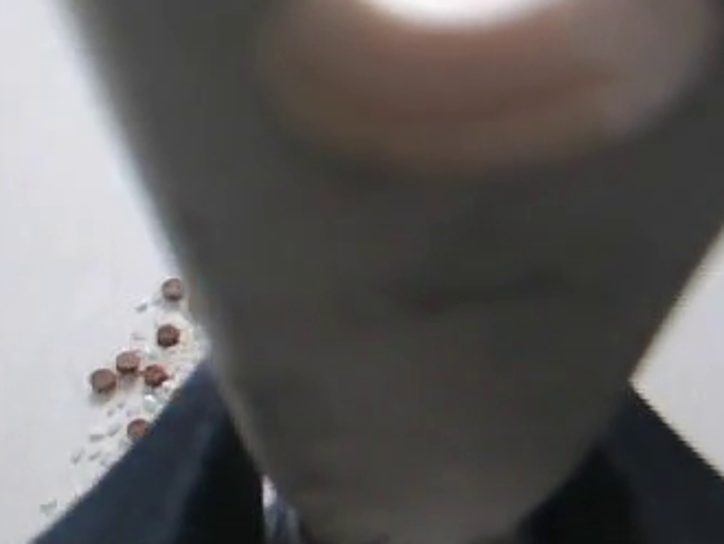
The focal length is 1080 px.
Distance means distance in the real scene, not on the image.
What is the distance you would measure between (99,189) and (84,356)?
0.218 ft

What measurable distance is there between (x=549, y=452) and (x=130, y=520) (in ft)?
0.110

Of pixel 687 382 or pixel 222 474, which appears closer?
pixel 222 474

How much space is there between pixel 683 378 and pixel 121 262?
0.189 metres

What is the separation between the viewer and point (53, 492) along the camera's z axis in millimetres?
330

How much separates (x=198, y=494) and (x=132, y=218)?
0.991 feet

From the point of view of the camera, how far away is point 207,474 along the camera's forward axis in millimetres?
93

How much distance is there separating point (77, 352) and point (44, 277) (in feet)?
0.105

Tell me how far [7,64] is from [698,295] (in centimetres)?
27.4

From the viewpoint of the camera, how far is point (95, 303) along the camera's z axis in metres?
0.365

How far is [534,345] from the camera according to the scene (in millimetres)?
70

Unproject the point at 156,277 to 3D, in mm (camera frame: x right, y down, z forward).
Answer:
(-69, 2, 370)

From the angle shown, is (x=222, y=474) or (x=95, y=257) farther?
(x=95, y=257)

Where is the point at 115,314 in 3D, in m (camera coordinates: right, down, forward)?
(-0.081, 0.014, 0.362)

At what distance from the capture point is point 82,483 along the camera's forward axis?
33.2cm

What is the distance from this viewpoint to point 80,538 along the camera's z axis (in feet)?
0.276

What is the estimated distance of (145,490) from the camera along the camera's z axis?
9.0 cm

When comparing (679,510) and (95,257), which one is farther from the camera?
(95,257)

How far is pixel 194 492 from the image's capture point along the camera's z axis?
0.296 feet

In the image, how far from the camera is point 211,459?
0.314 feet

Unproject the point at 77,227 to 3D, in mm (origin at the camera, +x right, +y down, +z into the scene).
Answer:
(-99, -16, 382)
